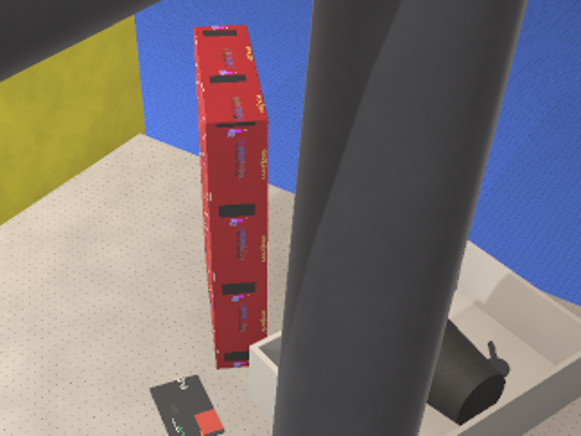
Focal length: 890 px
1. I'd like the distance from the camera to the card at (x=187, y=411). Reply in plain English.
The camera is separated from the card at (x=187, y=411) by 89.2 centimetres.
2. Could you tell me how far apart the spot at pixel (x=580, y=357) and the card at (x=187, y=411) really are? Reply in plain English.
The straight-line distance between the spot at pixel (x=580, y=357) and the card at (x=187, y=411) is 39.5 centimetres.
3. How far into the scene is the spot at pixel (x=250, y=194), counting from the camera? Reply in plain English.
The photo places the spot at pixel (x=250, y=194) at a depth of 81.1 centimetres.
